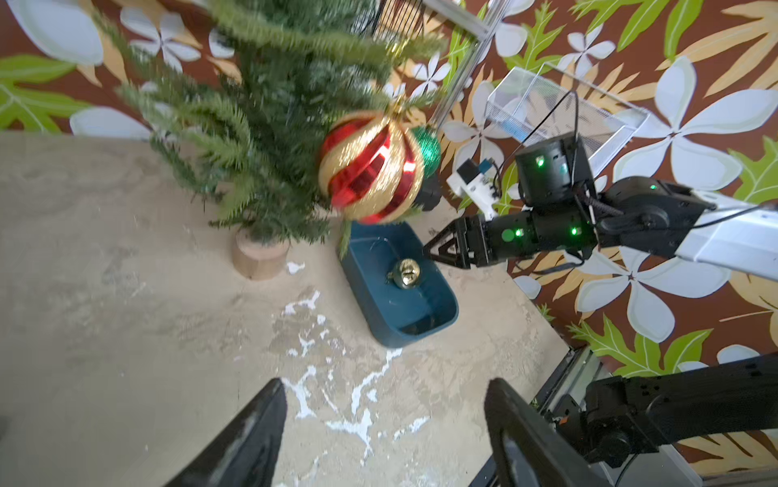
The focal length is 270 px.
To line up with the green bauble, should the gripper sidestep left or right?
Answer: Right.
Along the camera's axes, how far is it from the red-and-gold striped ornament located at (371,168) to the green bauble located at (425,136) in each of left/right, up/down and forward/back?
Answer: Right: 0.053 m, up: 0.067 m, forward: 0.134 m.
